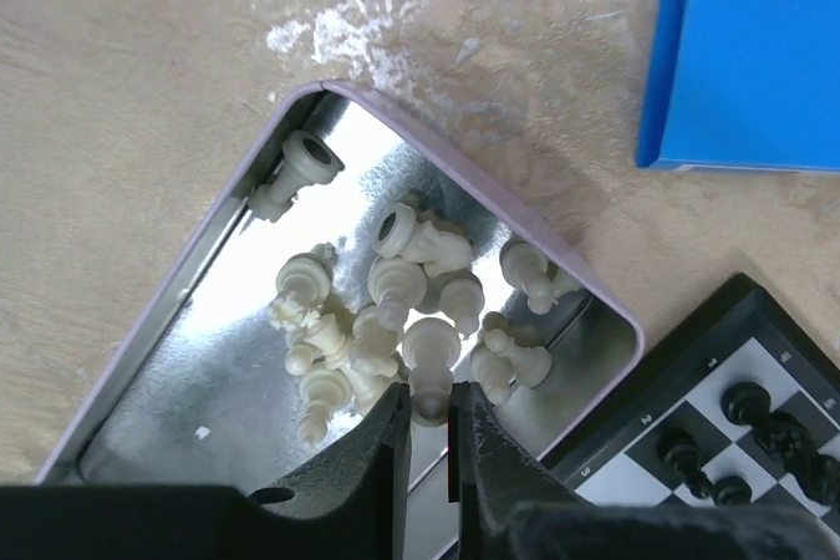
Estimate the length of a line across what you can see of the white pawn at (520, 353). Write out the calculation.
Actual size: about 2.3 cm
Endpoints: (501, 330), (543, 379)
Size in pixels = sqrt((543 - 501)^2 + (379 - 330)^2) = 65 px
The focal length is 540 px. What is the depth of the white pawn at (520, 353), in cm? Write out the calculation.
Depth = focal length * actual size / size in pixels = 540 * 2.3 / 65 = 19.1 cm
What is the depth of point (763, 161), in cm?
16.2
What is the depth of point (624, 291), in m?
0.197
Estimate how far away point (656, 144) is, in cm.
16.1
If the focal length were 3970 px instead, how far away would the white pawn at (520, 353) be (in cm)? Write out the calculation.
Depth = focal length * actual size / size in pixels = 3970 * 2.3 / 65 = 140.5 cm
